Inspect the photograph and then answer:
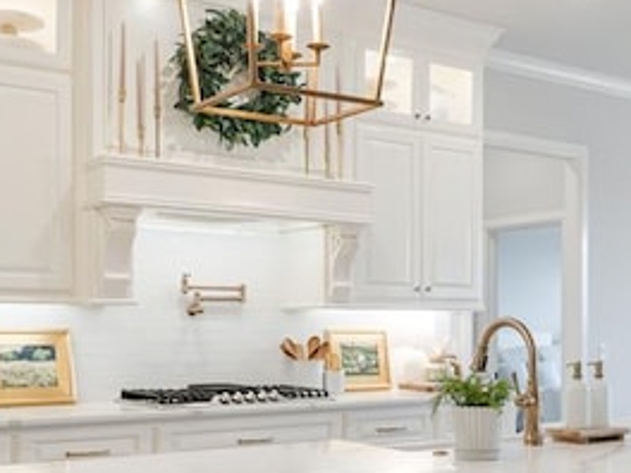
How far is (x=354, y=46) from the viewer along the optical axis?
5019mm

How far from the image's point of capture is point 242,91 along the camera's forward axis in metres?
2.00

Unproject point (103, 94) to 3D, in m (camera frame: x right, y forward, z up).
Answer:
(-0.86, 4.29, 0.58)

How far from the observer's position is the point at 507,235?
8.07m

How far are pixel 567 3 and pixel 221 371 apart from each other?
253cm

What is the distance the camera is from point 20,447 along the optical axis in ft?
12.8

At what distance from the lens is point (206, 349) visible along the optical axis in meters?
4.97

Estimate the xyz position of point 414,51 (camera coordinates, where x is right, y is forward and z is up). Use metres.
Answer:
(0.52, 5.23, 0.95)

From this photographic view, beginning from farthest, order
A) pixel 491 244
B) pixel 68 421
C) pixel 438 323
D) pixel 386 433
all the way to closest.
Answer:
pixel 491 244, pixel 438 323, pixel 386 433, pixel 68 421

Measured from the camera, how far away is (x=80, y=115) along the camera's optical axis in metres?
4.32

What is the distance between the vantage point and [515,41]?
5.68m

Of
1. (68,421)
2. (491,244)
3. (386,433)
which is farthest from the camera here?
(491,244)

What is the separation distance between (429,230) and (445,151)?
1.43 ft

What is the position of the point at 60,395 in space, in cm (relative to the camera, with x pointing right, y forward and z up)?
(-111, 447, -70)

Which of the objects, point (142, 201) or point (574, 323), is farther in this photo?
point (574, 323)

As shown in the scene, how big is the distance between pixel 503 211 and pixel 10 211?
4502 millimetres

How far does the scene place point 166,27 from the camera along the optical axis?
448cm

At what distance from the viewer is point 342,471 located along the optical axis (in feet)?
7.61

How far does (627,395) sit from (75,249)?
12.5 ft

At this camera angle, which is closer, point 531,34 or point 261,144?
point 261,144

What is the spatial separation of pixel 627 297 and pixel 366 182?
2357 millimetres

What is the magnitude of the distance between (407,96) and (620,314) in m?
2.21

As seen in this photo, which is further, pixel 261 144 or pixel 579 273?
pixel 579 273
